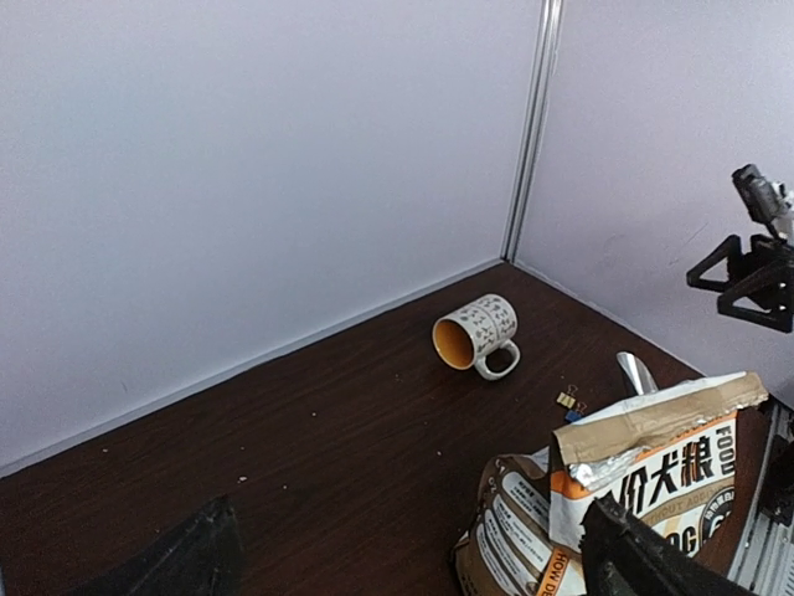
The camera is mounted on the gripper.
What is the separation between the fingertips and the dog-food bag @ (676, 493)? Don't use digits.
Twelve inches
